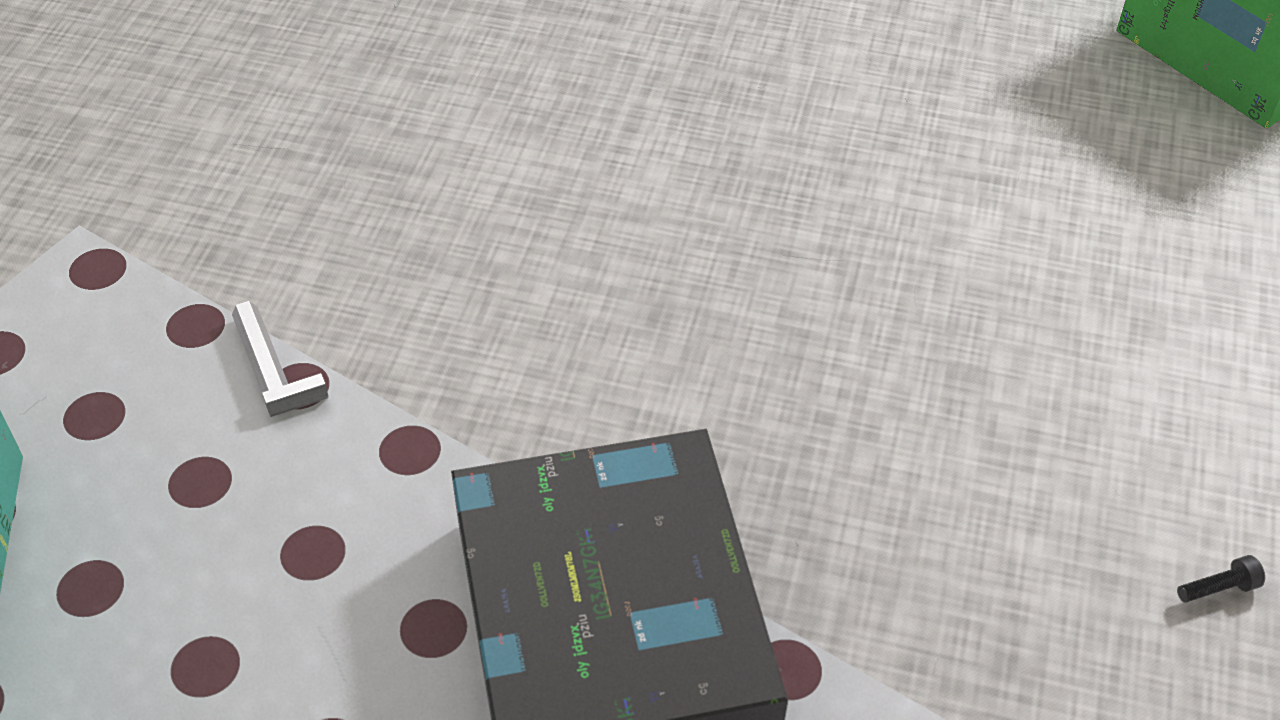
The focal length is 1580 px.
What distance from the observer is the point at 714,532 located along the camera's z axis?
42.2 cm

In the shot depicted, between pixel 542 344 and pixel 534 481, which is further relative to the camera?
pixel 542 344

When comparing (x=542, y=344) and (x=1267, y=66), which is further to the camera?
(x=1267, y=66)

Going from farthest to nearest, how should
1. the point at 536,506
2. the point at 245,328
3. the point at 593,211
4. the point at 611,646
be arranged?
the point at 593,211 > the point at 245,328 > the point at 536,506 > the point at 611,646

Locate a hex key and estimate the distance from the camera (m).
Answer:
(271, 367), 0.483 m

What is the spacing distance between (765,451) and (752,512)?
0.89 inches

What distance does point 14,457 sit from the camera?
461mm

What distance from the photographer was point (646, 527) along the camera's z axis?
42.2cm

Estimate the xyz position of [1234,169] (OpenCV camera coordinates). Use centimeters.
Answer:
(20.8, -6.7, 55.5)

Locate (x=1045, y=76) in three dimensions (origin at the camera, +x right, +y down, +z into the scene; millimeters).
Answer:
(150, -105, 585)

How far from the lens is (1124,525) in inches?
18.08

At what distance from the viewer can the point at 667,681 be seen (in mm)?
393

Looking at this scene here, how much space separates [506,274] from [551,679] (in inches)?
6.57

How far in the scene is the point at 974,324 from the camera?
508mm

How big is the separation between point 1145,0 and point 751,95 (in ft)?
0.491

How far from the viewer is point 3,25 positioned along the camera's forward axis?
59.8cm

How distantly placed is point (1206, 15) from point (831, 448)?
8.86 inches

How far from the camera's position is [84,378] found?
19.24 inches
